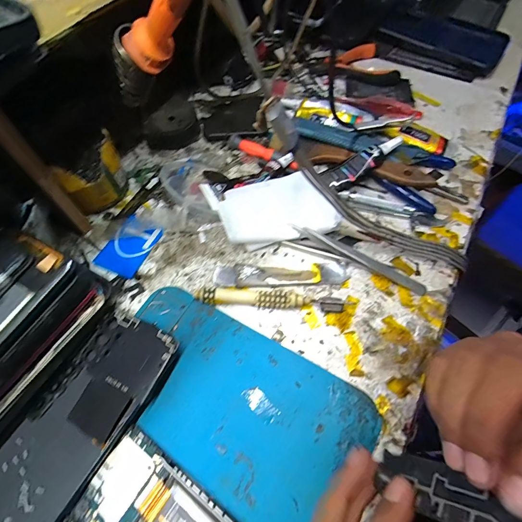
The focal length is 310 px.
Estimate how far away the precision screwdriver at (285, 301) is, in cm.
25.6
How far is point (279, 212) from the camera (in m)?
0.266
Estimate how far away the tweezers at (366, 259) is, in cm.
27.1
